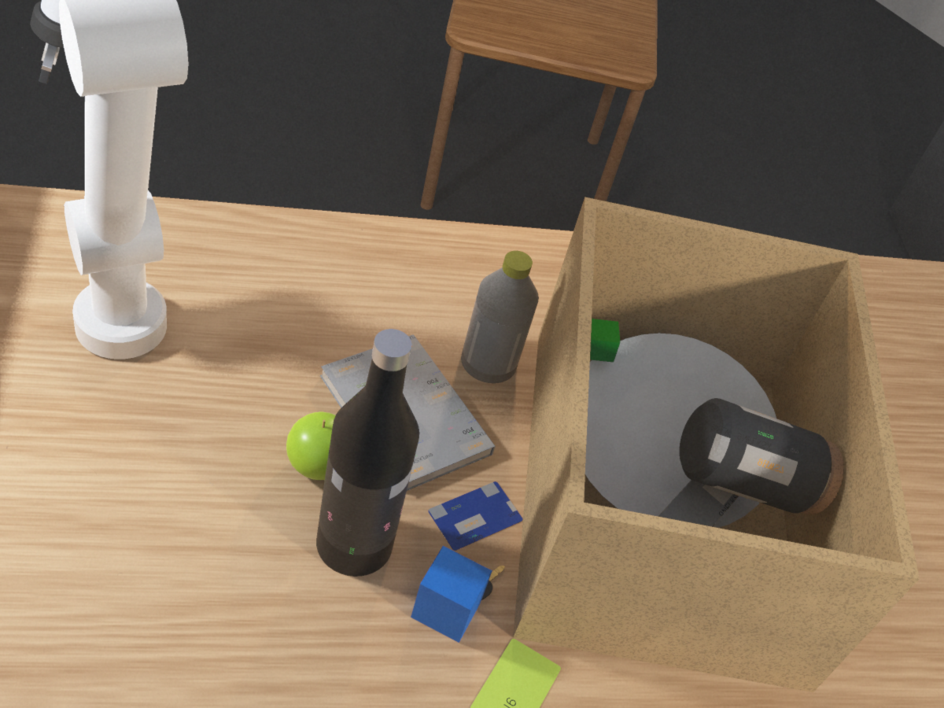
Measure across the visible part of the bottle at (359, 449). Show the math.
Physical span ≈ 7.3 cm
Edges: (330, 443), (413, 462)
Span in pixels = √((413 - 330)² + (462 - 443)²) = 85 px
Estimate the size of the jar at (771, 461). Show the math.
Physical span ≈ 15.8 cm
Edges: (682, 431), (840, 484)
Span in pixels = √((840 - 682)² + (484 - 431)²) = 167 px
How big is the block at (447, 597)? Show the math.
Physical span ≈ 7.6 cm
Edges: (432, 627), (468, 558)
Span in pixels = √((468 - 432)² + (627 - 558)²) = 78 px
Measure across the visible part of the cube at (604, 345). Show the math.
Physical span ≈ 4.3 cm
Edges: (603, 360), (606, 320)
Span in pixels = √((606 - 603)² + (360 - 320)²) = 40 px
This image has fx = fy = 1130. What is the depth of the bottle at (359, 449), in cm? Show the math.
Distance = focal length · physical span / span in pixels = 1130 · 7.3 / 85 = 97.0 cm
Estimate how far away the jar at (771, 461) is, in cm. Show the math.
Distance = focal length · physical span / span in pixels = 1130 · 15.8 / 167 = 106.9 cm
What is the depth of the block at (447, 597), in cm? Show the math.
Distance = focal length · physical span / span in pixels = 1130 · 7.6 / 78 = 110.1 cm
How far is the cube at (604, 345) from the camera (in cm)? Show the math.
Distance = focal length · physical span / span in pixels = 1130 · 4.3 / 40 = 121.5 cm
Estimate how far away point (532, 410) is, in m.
1.28
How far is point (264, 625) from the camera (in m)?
1.05
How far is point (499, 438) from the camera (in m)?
1.24
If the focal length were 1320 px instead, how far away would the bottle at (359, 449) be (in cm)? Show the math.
Distance = focal length · physical span / span in pixels = 1320 · 7.3 / 85 = 113.4 cm
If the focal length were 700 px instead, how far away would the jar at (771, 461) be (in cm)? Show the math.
Distance = focal length · physical span / span in pixels = 700 · 15.8 / 167 = 66.2 cm
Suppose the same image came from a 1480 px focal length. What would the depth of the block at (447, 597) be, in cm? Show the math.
Distance = focal length · physical span / span in pixels = 1480 · 7.6 / 78 = 144.2 cm
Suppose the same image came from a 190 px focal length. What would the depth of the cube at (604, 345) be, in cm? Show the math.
Distance = focal length · physical span / span in pixels = 190 · 4.3 / 40 = 20.4 cm
